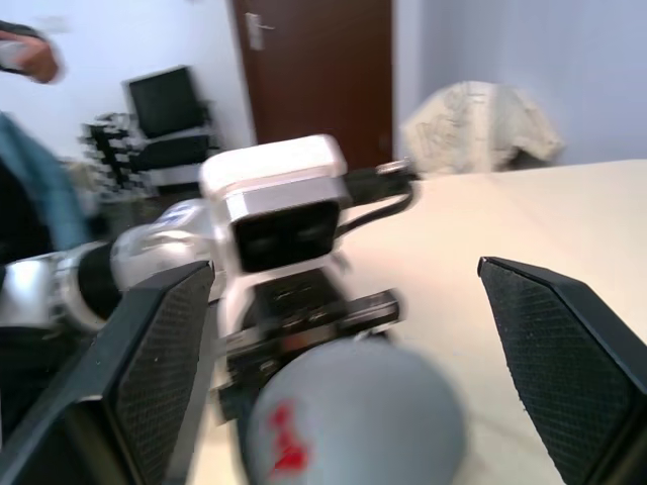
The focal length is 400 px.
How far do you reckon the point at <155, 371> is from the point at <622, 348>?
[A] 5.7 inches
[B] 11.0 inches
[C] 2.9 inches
C
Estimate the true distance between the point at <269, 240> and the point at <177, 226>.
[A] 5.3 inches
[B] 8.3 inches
A
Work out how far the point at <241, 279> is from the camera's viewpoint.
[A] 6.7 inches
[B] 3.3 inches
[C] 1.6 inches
A
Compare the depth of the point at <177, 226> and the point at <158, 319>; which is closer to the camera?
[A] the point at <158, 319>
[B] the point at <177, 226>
A
